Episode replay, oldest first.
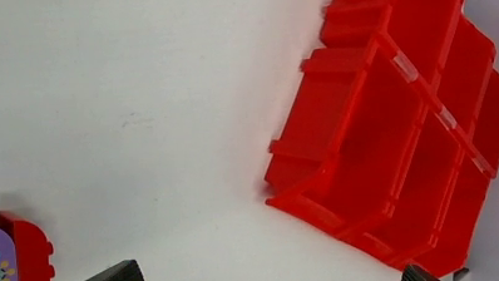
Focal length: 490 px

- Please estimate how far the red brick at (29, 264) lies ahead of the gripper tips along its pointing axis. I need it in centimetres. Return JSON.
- {"value_cm": 9}
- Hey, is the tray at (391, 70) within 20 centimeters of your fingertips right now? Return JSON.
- {"value": false}
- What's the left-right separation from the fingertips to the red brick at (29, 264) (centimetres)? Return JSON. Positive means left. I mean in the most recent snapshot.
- {"left_cm": 16}
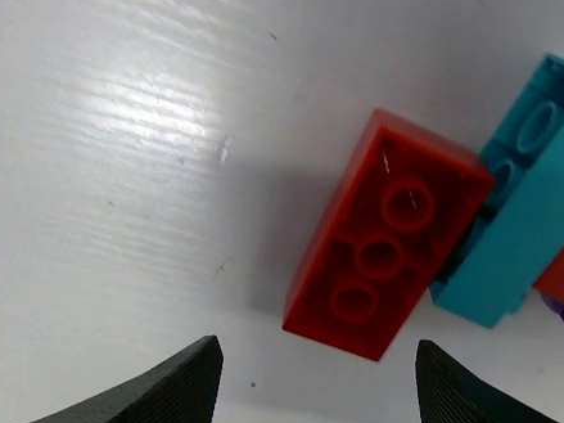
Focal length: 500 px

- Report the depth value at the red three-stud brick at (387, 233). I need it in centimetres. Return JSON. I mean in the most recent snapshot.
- {"value_cm": 13}
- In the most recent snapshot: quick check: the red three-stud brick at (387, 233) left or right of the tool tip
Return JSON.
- {"value": "right"}
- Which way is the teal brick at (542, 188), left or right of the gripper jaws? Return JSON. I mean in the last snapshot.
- {"value": "right"}
